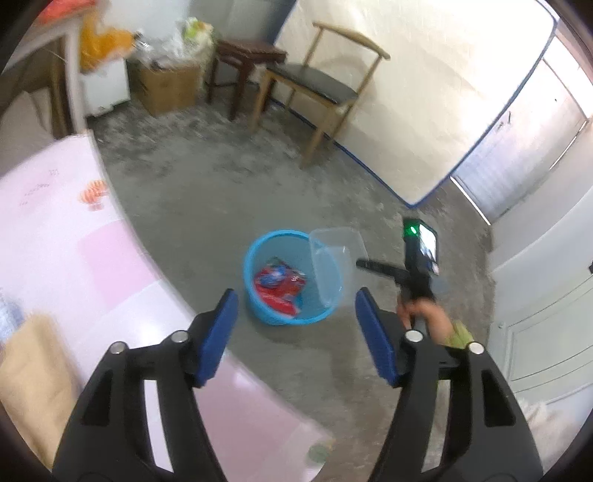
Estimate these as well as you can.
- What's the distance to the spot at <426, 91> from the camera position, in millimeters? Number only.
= 889
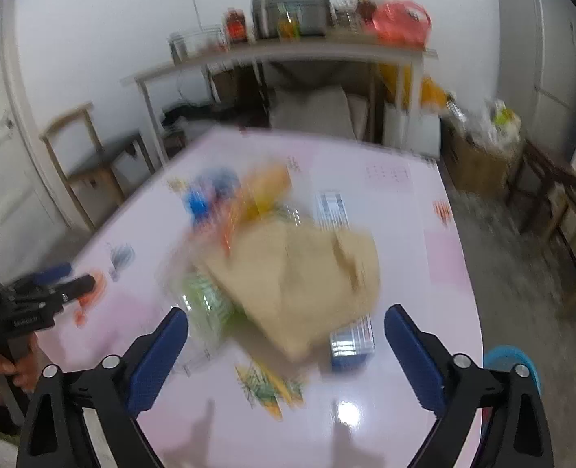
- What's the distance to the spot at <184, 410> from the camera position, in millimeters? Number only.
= 171
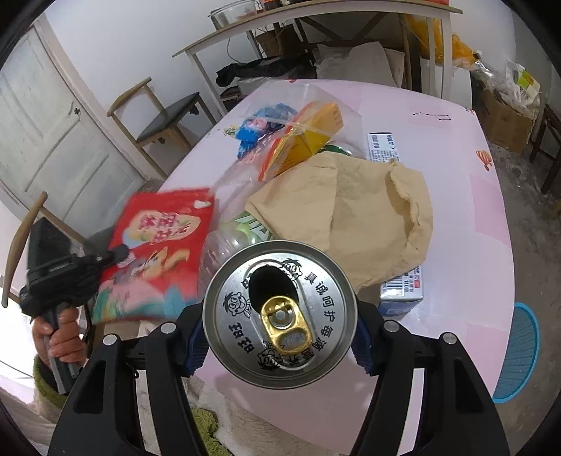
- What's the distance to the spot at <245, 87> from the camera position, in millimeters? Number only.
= 948
